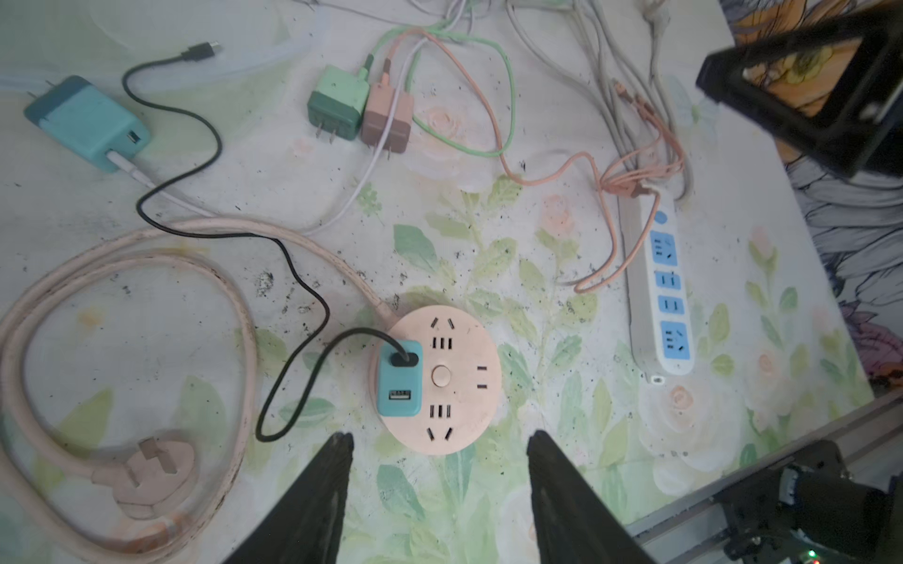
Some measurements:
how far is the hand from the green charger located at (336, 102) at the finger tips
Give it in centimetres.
26.4
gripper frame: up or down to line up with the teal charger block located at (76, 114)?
up
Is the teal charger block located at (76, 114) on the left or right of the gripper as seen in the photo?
left
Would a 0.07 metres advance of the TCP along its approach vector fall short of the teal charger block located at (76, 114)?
Yes.
